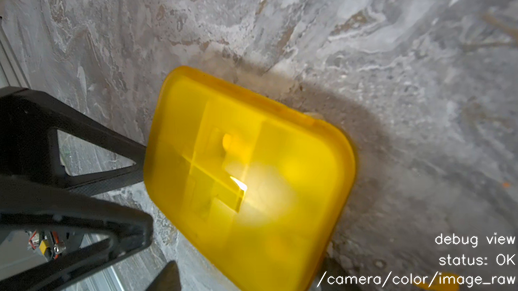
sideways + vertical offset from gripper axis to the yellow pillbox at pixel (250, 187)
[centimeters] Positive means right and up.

(-0.2, 3.2)

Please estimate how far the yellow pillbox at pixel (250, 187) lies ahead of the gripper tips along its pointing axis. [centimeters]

1.1

